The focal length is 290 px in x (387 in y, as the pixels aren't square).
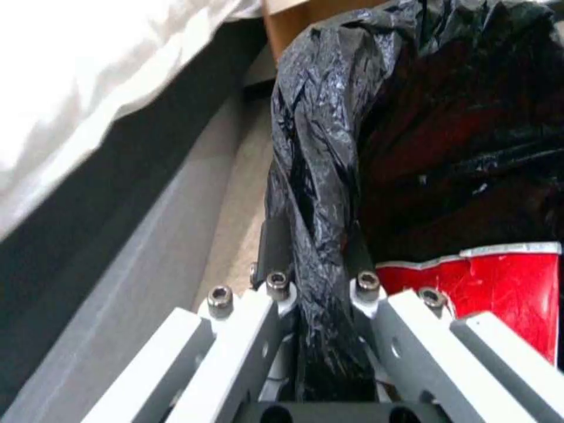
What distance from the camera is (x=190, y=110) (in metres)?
0.55

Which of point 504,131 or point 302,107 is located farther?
point 504,131

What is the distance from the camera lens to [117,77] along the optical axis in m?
0.35

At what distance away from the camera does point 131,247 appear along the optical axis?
428 millimetres

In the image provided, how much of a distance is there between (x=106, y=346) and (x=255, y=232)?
345mm

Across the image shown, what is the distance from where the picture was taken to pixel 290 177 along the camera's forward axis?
11.5cm

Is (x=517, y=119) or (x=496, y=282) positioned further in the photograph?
(x=496, y=282)

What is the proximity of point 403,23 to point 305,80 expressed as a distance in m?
0.05

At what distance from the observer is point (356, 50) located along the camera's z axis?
11.6 centimetres

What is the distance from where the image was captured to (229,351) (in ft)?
0.24

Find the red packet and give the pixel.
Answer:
(499, 294)

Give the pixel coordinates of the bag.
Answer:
(316, 146)

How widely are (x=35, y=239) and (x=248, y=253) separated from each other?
367 mm

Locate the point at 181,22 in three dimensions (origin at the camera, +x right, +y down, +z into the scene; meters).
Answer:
(-0.163, -0.230, 0.456)

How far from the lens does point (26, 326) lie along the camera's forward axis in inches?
12.11

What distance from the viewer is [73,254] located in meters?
0.35

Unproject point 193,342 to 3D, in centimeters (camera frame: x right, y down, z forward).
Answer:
(-2.6, 2.8, 8.1)

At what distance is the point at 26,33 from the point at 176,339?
12.82 inches

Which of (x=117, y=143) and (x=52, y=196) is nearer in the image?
(x=52, y=196)
